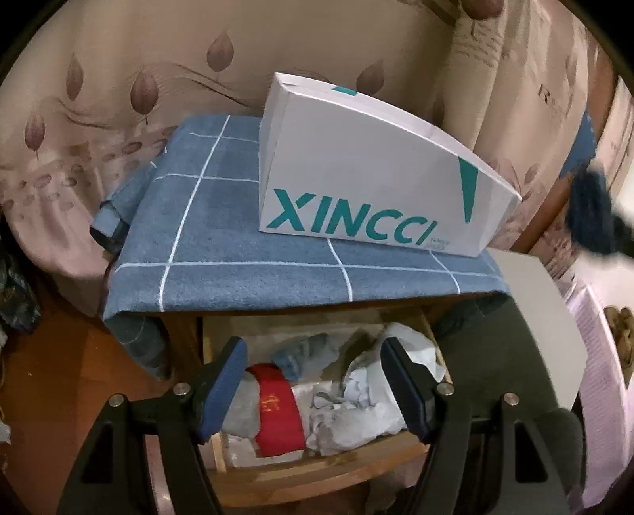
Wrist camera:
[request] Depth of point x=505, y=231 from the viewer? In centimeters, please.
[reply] around 62.0 cm
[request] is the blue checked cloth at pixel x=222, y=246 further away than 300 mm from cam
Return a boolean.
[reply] false
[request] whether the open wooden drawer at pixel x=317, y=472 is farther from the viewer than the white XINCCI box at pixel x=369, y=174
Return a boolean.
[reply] true
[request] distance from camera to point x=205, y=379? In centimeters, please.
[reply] around 7.8 cm
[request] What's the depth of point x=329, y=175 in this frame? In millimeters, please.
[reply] around 164 mm
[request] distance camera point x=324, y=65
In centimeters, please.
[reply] around 33.3 cm
